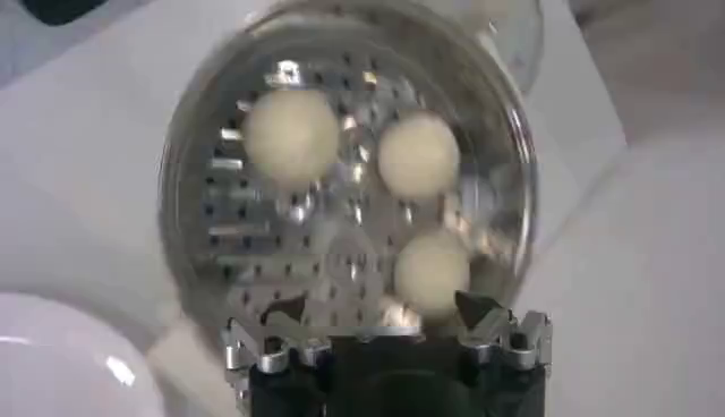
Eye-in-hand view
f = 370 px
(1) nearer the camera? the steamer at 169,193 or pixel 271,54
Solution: The steamer at 169,193
